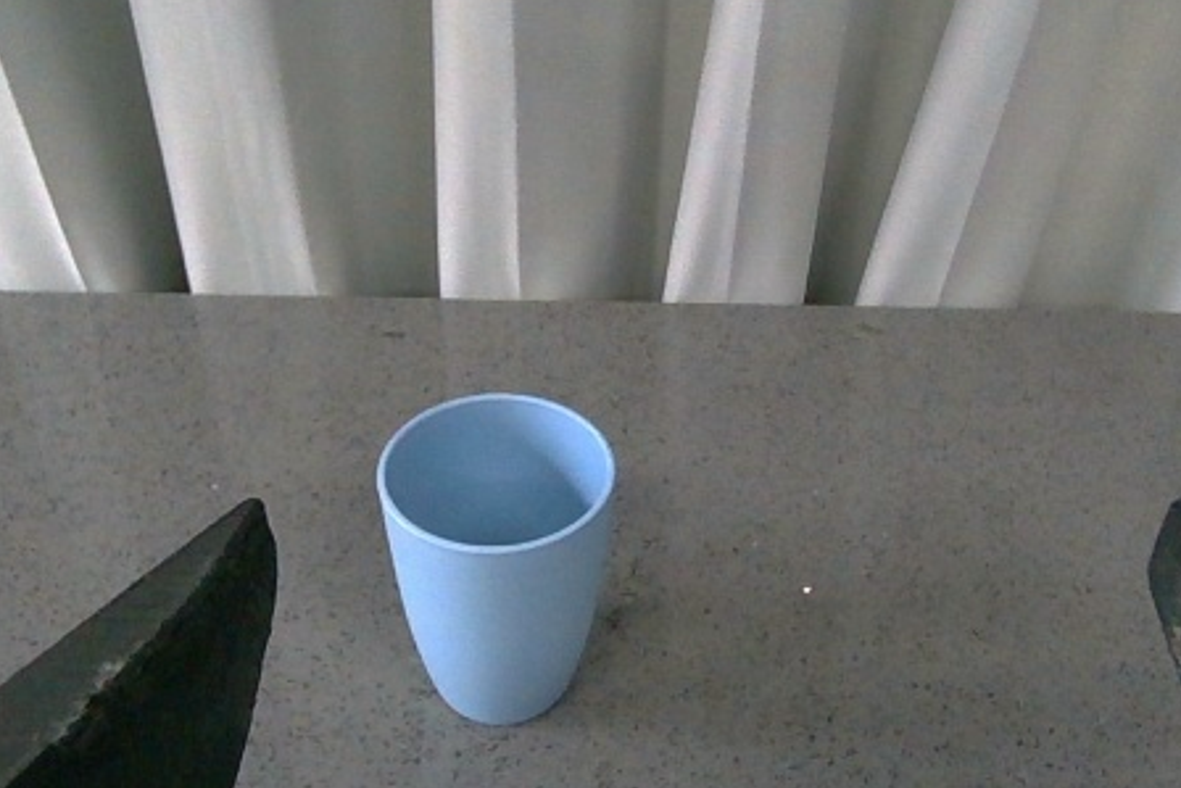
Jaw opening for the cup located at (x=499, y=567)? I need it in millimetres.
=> about 70 millimetres
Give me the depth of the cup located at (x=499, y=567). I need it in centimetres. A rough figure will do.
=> about 32 centimetres
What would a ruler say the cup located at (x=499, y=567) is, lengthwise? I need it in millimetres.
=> about 118 millimetres
